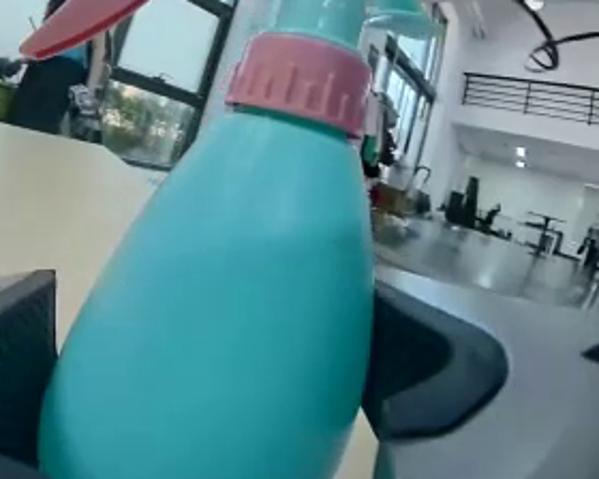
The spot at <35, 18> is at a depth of one hundred thirteen centimetres.
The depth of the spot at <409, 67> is five hundred eleven centimetres.
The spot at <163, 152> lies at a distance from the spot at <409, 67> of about four hundred sixty-six centimetres.
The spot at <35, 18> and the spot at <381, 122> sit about three hundred thirty-six centimetres from each other.
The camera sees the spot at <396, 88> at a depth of five hundred twelve centimetres.
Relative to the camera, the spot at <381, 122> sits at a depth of three hundred forty-five centimetres.
